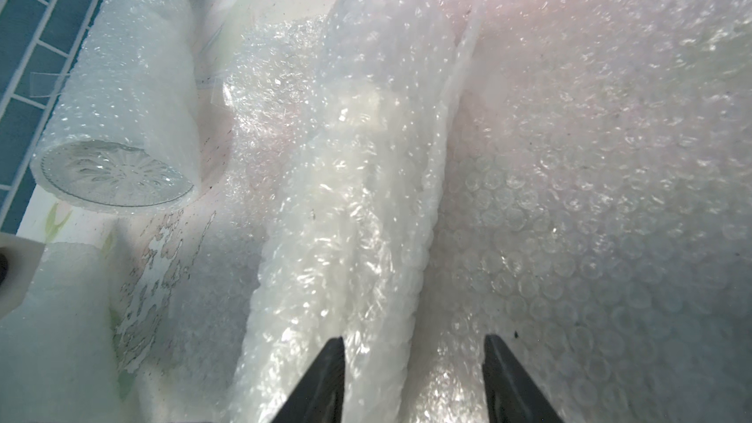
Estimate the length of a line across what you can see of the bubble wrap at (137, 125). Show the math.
Actual size ≈ 22.0 cm
Endpoints: (98, 211), (190, 9)
Size in the image = √((190 - 98)² + (211 - 9)²) = 222 px
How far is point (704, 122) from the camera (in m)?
0.13
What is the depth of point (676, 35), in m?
0.15
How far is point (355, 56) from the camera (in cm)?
14.9
